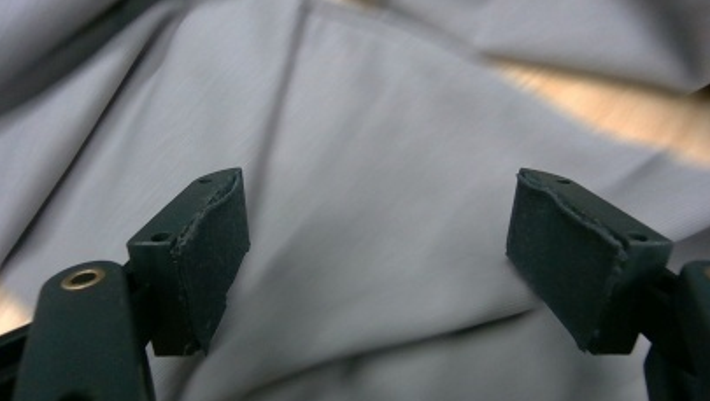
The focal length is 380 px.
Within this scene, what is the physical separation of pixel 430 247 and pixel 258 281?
0.049 metres

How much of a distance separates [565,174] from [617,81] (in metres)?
0.063

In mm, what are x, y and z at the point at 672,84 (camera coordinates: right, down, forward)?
(131, -48, 157)

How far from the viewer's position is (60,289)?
64 mm

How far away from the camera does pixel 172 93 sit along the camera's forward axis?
15.0 centimetres

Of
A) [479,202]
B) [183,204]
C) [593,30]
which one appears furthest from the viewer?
[593,30]

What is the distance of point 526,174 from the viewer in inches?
3.96

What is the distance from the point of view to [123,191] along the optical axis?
131 millimetres

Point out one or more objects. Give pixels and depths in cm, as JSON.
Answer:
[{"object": "crumpled grey cotton trousers", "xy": [369, 168], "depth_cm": 13.5}]

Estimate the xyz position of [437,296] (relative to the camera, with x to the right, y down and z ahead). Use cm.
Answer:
(2.2, 2.5, 10.0)

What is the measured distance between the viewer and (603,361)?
3.73 inches

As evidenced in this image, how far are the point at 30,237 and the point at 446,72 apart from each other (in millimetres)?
162

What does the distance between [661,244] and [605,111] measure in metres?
0.101

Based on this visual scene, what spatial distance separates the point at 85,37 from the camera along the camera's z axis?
0.160 m

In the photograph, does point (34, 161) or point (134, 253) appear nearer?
point (134, 253)

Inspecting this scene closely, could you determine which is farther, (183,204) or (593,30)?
(593,30)

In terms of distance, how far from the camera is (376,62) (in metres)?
0.159

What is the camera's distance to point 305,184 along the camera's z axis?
11.9cm
